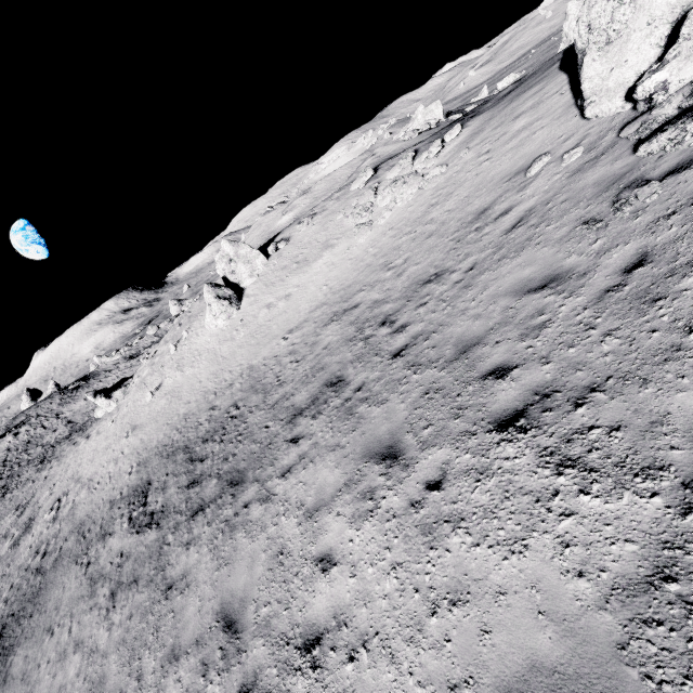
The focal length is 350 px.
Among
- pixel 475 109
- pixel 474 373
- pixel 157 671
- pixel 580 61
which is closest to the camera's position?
pixel 474 373

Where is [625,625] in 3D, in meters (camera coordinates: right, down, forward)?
(2.21, 2.21, 2.74)

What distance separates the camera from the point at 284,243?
79.7 ft

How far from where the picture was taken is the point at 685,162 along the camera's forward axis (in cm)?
540

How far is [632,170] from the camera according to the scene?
6336mm

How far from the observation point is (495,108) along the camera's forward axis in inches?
629

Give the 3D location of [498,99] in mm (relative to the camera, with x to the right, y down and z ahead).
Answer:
(7704, -12530, 17547)

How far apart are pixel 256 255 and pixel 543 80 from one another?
18.5 metres

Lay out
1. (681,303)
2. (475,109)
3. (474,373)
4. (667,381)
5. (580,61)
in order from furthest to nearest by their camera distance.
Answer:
1. (475,109)
2. (580,61)
3. (474,373)
4. (681,303)
5. (667,381)

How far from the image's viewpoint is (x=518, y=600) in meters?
3.40

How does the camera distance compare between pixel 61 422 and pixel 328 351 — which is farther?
pixel 61 422

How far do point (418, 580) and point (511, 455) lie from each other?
1.95m

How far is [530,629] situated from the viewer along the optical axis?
3197 millimetres

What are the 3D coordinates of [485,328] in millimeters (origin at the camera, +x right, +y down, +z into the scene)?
(2687, -345, 6691)

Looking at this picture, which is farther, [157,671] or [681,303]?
[157,671]

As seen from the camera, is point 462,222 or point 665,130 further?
point 462,222

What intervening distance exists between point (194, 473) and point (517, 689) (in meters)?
12.4

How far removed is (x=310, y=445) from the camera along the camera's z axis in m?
8.80

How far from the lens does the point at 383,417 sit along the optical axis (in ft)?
23.6

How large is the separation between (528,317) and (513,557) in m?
3.81

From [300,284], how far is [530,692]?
18.7 meters

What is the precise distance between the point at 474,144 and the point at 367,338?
1031cm

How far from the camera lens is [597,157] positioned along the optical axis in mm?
7719
